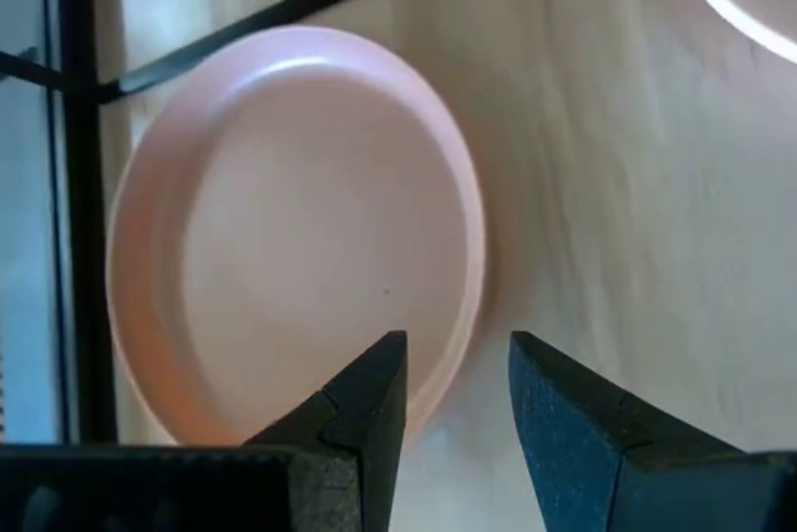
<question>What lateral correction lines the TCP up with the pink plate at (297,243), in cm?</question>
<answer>Looks like 6.5 centimetres to the left.</answer>
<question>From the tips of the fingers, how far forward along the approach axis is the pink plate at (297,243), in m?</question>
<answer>I'd say 0.106 metres.</answer>
